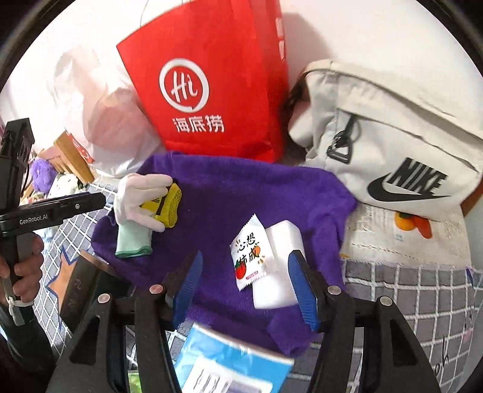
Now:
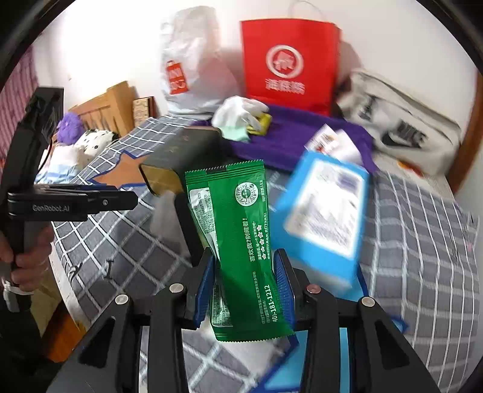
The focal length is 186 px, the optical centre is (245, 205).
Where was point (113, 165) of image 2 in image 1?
[58, 269]
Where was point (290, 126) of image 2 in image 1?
[216, 190]
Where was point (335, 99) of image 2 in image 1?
[285, 122]
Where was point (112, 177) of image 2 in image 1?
[58, 288]
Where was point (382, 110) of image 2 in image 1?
[370, 139]
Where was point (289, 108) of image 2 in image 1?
[212, 159]
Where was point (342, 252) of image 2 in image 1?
out of view
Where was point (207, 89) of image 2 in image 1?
[111, 153]
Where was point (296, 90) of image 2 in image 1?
[212, 128]
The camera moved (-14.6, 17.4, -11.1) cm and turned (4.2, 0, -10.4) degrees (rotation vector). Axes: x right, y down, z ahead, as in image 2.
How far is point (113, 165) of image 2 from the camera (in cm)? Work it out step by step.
Same point in image 1: (58, 269)
Lens distortion: too large to triangulate
Depth ~ 33.9 cm
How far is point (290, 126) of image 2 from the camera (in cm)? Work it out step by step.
Same point in image 1: (216, 190)
Lens distortion: too large to triangulate
Depth ~ 39.4 cm
